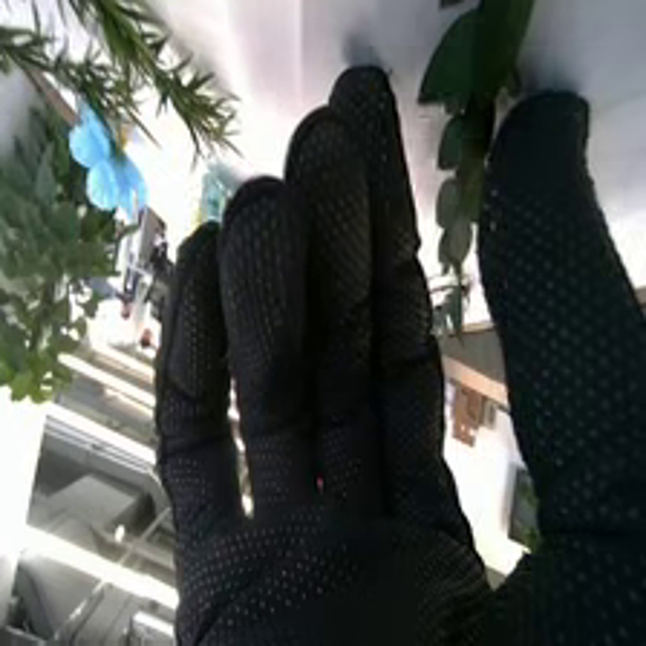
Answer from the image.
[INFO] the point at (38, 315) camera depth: 2.36 meters.
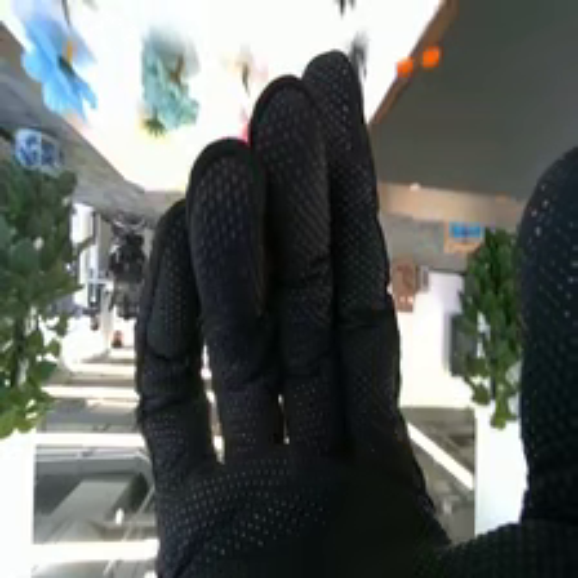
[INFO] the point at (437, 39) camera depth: 0.21 meters.
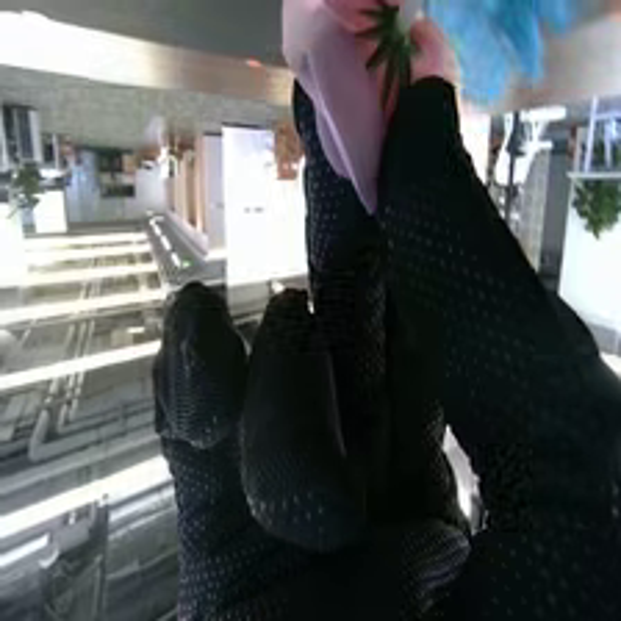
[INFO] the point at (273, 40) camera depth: 0.24 meters.
